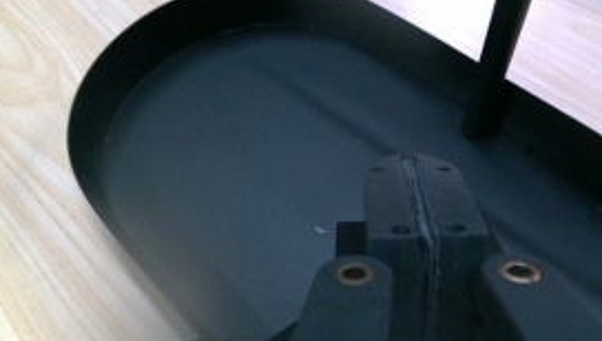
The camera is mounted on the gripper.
Could you check if the spot at (x=481, y=317) is closer to the camera than 11 cm? Write 1 for yes and 0 for no.
1

Depth reading at the spot at (x=173, y=178)? No need to be exact.
22 cm

I want to know how far the post located at (x=510, y=25) is from the camera. No need to be exact.
16 cm

Camera distance of the tray floor located at (x=231, y=125)? No need to be exact.
24 cm

Say how far the tray floor located at (x=231, y=125) is from the spot at (x=494, y=43). No need to be exact.
13 cm

distance from camera to the spot at (x=162, y=129)? No need to be exact.
24 cm

